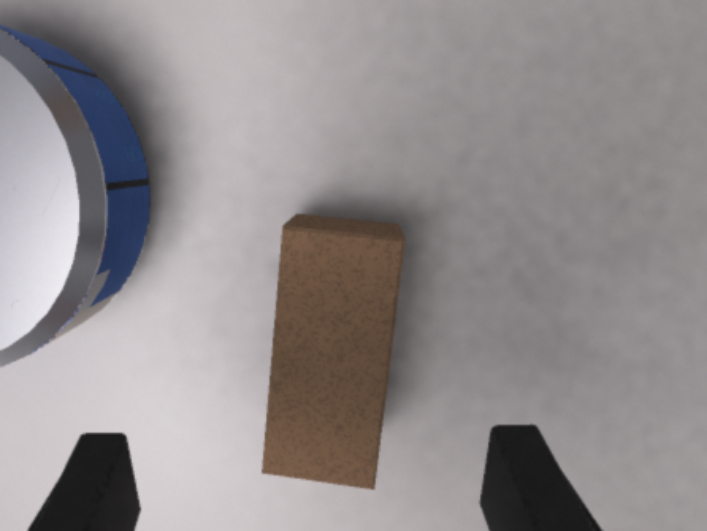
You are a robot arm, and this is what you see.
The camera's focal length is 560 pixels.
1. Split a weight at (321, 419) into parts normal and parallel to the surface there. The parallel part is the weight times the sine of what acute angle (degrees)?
0 degrees
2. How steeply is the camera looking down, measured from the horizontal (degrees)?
79 degrees
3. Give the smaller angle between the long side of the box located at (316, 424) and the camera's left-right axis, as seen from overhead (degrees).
84 degrees
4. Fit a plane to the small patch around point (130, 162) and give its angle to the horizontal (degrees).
90 degrees
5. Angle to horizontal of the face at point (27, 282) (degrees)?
0 degrees
